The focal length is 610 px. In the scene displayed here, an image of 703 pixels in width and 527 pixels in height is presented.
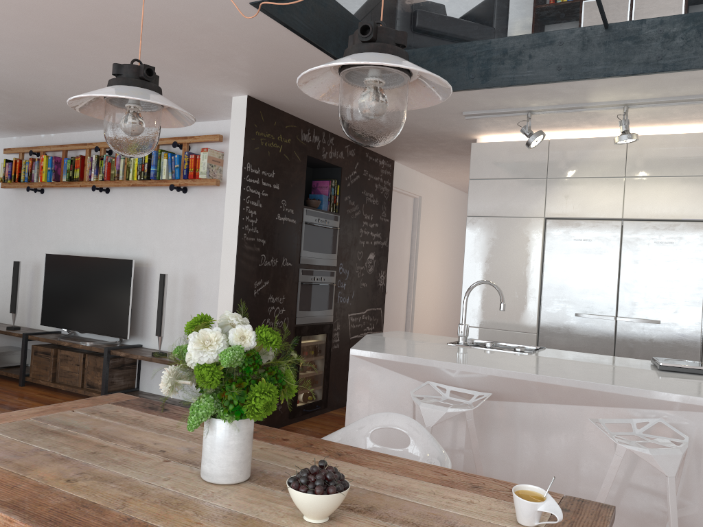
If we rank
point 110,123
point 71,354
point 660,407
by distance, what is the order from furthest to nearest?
point 71,354 → point 660,407 → point 110,123

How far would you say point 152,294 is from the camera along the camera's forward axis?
5.49 meters

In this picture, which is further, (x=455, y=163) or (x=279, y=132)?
(x=455, y=163)

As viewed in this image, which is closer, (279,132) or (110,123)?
(110,123)

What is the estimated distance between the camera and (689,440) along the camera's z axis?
260 cm

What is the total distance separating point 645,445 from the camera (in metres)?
2.69

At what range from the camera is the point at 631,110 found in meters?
4.10

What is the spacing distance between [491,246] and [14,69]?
372 cm

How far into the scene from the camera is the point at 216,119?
514cm

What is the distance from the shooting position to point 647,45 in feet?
11.0

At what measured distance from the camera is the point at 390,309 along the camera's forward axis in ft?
22.4

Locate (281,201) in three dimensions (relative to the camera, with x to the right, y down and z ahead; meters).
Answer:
(-0.55, -0.49, 4.76)

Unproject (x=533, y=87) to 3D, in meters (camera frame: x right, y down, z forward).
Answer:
(1.12, -1.08, 3.75)

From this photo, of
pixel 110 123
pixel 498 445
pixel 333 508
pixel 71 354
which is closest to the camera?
pixel 333 508

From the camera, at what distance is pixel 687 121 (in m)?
4.25

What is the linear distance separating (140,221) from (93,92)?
4.08 meters

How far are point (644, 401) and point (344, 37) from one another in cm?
247

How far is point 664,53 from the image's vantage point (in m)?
3.31

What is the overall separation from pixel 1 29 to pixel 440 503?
3403mm

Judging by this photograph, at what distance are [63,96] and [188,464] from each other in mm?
3982

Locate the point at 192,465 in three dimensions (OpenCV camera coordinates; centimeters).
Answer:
(-44, 56, 169)

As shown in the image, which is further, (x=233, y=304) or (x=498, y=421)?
(x=233, y=304)

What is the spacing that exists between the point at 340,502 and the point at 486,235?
3886mm
